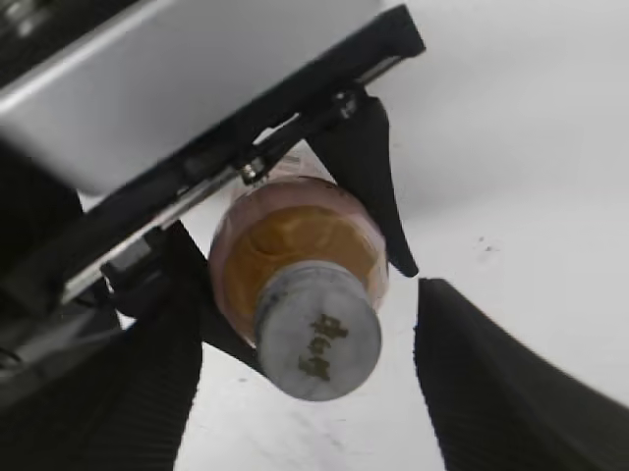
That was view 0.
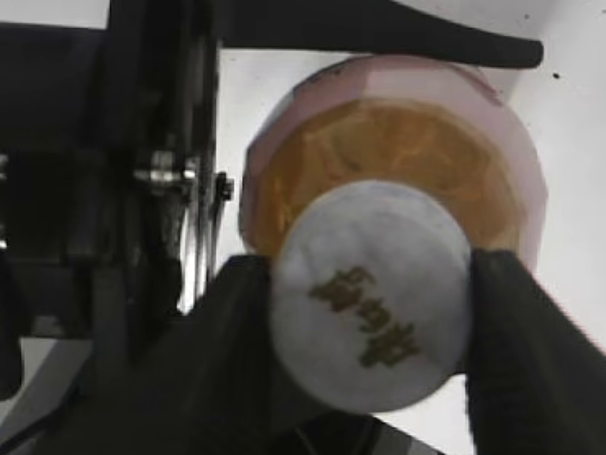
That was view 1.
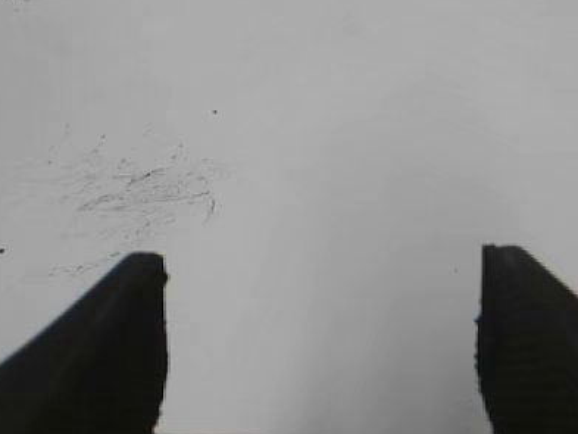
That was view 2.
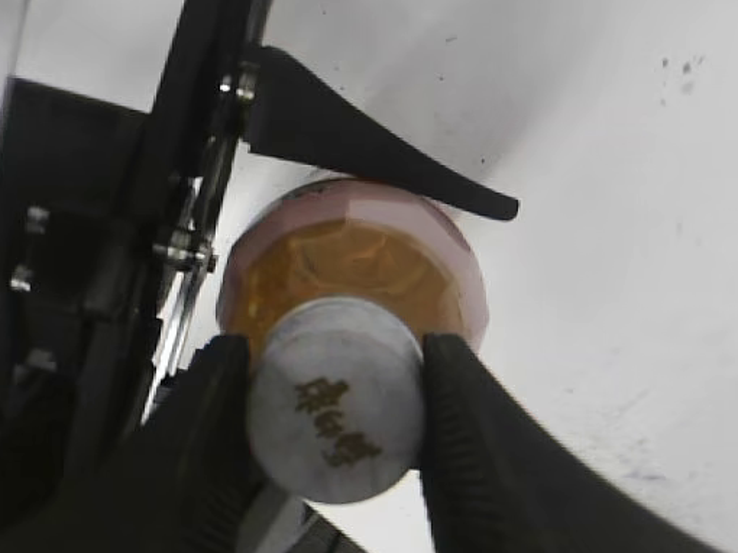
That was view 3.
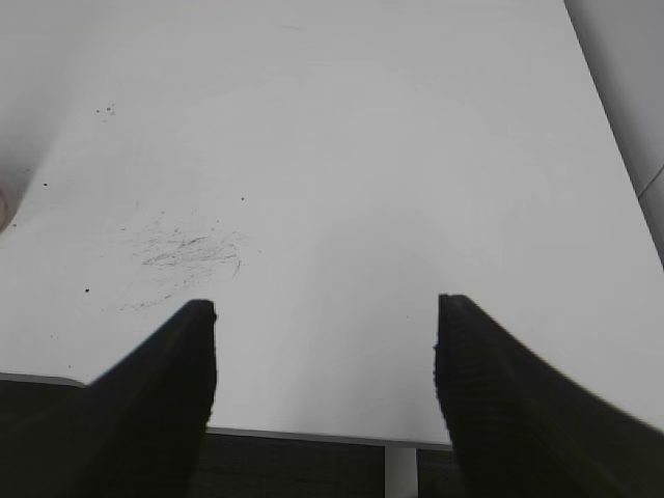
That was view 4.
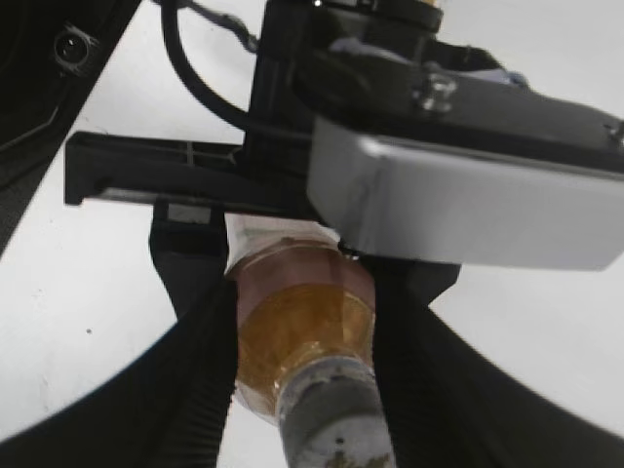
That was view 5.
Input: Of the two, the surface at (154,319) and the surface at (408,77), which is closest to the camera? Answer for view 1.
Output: The surface at (408,77).
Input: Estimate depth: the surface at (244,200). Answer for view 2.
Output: 40 centimeters.
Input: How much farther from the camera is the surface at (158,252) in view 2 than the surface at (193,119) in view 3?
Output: 24 centimeters.
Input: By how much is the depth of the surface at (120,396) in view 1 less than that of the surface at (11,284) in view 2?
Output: 30 centimeters.
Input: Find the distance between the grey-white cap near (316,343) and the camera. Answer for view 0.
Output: 11 centimeters.
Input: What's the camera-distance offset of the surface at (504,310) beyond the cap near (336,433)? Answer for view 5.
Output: 26 centimeters.
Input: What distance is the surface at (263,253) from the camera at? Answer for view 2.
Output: 39 centimeters.
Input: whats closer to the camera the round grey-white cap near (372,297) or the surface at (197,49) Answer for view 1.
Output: The round grey-white cap near (372,297).
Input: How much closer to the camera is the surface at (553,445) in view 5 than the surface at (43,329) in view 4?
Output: 30 centimeters.
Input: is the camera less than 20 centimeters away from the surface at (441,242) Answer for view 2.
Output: No.
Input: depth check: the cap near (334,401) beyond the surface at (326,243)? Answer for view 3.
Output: No.
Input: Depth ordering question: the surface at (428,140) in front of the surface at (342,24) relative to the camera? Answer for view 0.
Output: No.
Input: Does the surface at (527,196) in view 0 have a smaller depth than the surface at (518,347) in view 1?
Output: No.
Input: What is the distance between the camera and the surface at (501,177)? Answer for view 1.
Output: 15 centimeters.
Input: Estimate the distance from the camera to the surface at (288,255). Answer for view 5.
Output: 16 centimeters.
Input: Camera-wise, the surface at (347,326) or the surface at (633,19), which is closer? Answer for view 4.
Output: The surface at (347,326).
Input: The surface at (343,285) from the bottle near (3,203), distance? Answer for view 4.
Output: 27 centimeters.
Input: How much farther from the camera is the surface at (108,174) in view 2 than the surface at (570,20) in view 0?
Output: 10 centimeters.
